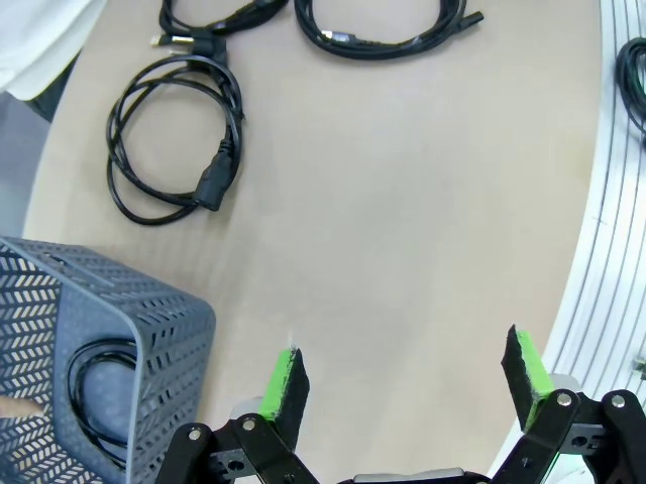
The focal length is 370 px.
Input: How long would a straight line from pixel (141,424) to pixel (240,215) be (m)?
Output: 0.190 m
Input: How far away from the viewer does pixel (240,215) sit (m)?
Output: 0.316 m
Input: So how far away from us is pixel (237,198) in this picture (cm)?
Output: 31.6 cm
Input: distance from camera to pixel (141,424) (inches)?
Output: 7.9 in
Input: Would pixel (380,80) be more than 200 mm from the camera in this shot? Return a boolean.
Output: True
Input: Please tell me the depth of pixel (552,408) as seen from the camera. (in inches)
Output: 3.0 in
